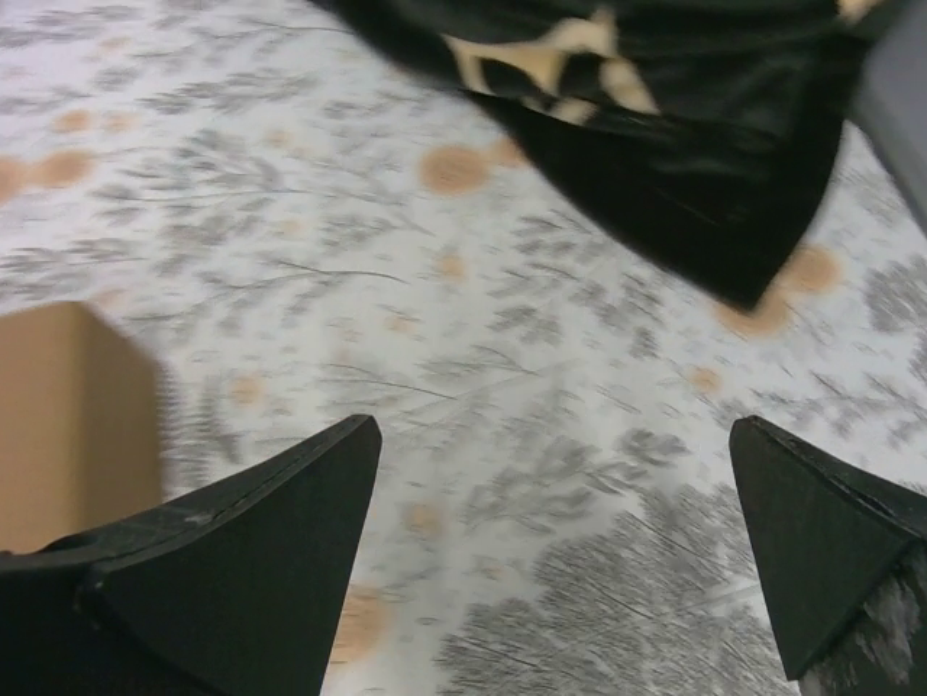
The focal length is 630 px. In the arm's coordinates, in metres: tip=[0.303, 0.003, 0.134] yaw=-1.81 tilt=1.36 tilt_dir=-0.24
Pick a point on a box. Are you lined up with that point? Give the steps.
Box: pixel (49, 457)
Spot straight below the gripper: (554, 543)
Offset right in the image ≈ -0.179 m
Offset up in the image ≈ 0.017 m
Image right, in the arm's axes = (cos(yaw), sin(yaw)) = (cos(-1.81), sin(-1.81)) = (-0.237, -0.972)
Image up, in the arm's axes = (-sin(yaw), cos(yaw)) = (0.972, -0.237)
Move = offset right × image right + offset up × image up = -0.179 × (-0.237, -0.972) + 0.017 × (0.972, -0.237) = (0.059, 0.170) m
New position = tip + move = (0.303, 0.003) + (0.059, 0.170) = (0.362, 0.173) m
Distance to move = √(0.059² + 0.170²) = 0.180 m
Lined up (within 0.02 m)? 0.180 ≥ 0.02, so no
